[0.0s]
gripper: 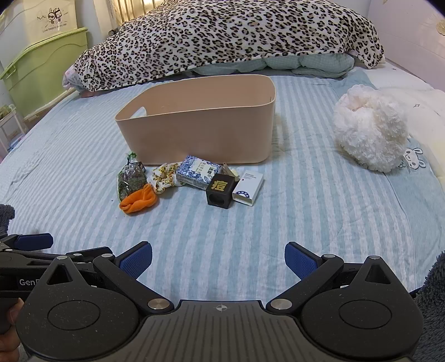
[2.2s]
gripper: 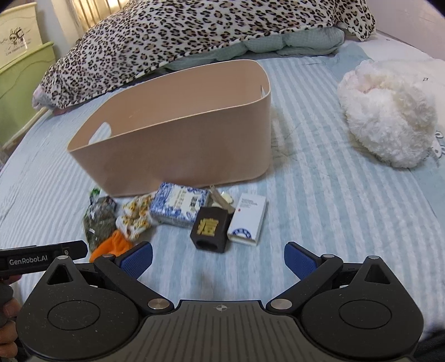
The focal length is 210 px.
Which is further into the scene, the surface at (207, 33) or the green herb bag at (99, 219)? The surface at (207, 33).
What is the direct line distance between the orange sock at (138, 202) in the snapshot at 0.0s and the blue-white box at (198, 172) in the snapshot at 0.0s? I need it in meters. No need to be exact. 0.11 m.
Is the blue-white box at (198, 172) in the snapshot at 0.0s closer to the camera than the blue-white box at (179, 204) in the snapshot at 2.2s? No.
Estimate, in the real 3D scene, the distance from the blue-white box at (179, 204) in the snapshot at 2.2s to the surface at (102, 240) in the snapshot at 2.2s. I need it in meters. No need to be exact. 0.12 m.
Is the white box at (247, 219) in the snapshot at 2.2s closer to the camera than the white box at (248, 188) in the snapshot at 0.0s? Yes.
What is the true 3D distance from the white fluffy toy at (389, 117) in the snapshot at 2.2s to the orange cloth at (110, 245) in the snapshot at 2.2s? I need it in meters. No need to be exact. 0.41 m.
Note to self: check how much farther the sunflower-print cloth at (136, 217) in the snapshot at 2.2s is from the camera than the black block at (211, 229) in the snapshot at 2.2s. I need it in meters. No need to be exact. 0.04 m.
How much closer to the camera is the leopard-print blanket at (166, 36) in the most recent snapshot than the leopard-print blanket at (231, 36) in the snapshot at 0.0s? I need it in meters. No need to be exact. 0.08 m.
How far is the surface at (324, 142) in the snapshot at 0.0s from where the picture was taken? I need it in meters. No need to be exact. 0.39 m.
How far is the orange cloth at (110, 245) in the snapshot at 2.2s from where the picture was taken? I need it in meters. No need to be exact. 0.23 m.
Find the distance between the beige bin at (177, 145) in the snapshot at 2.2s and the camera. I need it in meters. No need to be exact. 0.22 m.
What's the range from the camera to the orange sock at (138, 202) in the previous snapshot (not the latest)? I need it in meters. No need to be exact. 0.31 m.
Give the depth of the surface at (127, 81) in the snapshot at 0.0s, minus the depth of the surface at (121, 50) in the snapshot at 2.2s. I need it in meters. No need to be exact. 0.24 m.
